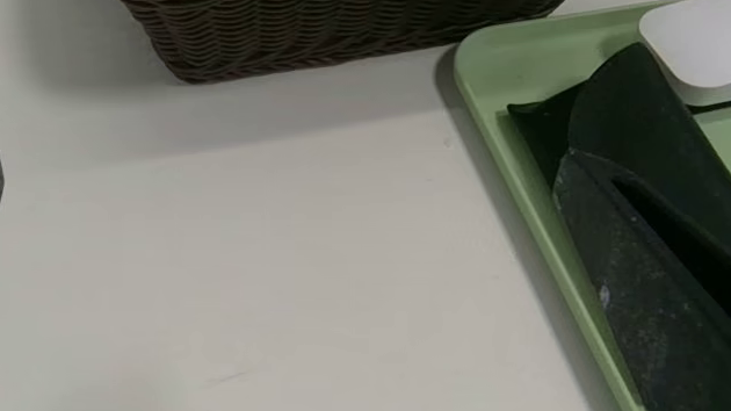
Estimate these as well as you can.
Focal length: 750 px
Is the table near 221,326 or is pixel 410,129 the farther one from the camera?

pixel 410,129

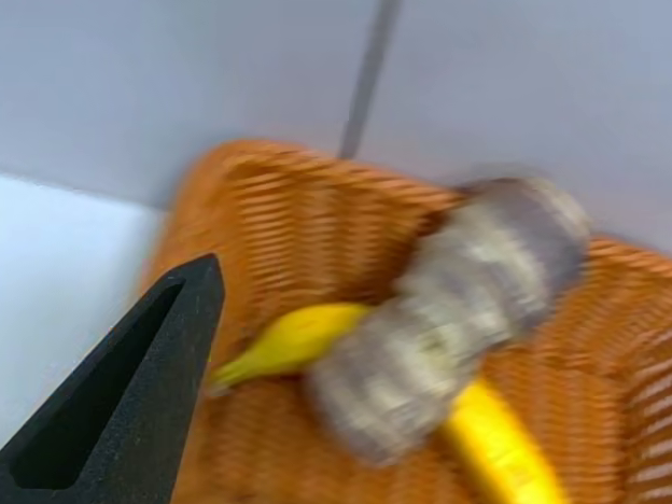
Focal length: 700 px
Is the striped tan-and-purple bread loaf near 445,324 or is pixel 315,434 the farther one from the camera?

pixel 315,434

